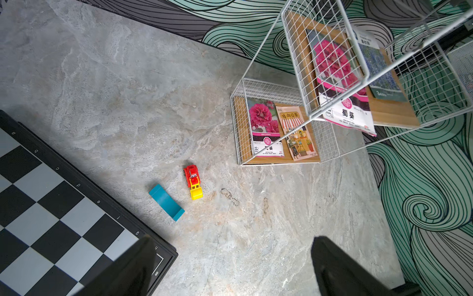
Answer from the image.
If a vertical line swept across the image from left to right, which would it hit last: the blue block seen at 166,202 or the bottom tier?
the bottom tier
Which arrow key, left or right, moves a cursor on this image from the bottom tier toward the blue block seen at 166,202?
left
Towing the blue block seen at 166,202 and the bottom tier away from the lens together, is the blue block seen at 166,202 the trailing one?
yes
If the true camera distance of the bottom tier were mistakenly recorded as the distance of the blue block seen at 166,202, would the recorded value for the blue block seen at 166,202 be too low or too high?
too high
